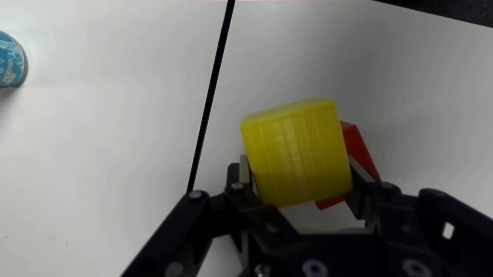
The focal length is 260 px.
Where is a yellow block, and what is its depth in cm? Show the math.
Position in the image: (294, 146)
Edges: (250, 165), (343, 142)
Apparent size = sqrt((343 - 250)^2 + (165 - 142)^2) = 96 px
Real size: about 5.2 cm
Depth = focal length * real size / apparent size = 260 * 5.2 / 96 = 14.1 cm
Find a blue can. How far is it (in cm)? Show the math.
Position in the image: (11, 59)
Edges: (14, 38), (14, 87)
Apparent size = 87 - 38 = 49 px
Real size: about 5.4 cm
Depth = focal length * real size / apparent size = 260 * 5.4 / 49 = 28.7 cm
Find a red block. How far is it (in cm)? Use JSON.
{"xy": [358, 150], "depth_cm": 18.6}
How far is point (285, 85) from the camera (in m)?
0.280
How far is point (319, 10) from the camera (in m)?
0.265
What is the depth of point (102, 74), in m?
0.300
